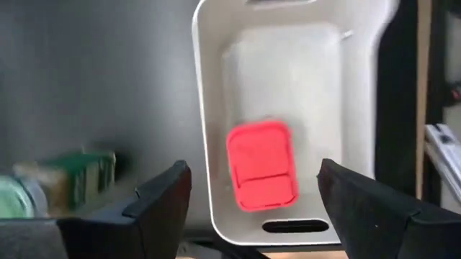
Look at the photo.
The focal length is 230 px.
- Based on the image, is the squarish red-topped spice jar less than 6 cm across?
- Yes.
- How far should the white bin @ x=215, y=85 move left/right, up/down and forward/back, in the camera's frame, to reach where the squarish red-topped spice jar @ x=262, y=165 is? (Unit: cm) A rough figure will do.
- 4 cm to the right, 7 cm down, 7 cm back.
